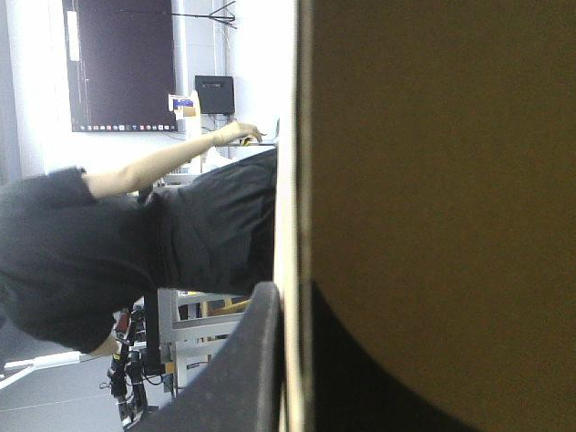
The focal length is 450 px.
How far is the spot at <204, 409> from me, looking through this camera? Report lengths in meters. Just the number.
0.07
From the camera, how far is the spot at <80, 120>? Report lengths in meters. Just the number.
3.55
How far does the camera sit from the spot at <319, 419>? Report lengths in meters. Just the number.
0.06
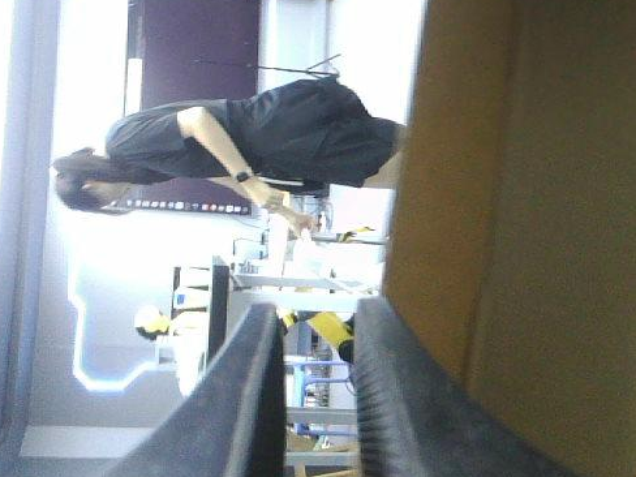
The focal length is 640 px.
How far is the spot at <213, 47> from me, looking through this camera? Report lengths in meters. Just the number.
4.38
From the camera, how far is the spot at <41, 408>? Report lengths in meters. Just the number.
4.35
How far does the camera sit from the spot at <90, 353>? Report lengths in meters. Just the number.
4.39
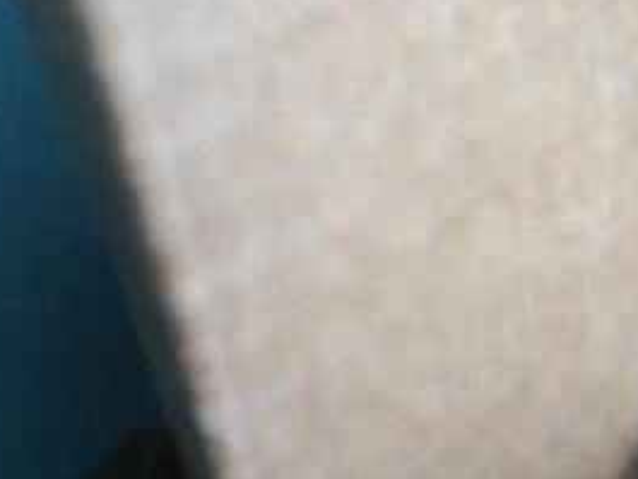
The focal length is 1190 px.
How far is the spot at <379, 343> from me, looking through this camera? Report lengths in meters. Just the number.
0.08
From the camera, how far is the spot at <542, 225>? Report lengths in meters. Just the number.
0.09
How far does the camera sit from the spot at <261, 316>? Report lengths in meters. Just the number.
0.07
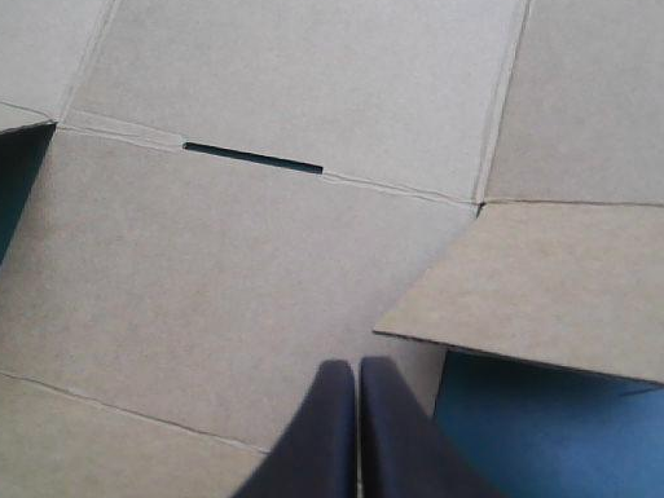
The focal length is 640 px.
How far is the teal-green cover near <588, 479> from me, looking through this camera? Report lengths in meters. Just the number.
0.19
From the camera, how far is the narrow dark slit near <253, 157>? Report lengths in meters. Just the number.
0.24
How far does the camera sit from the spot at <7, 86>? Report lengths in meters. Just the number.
0.27
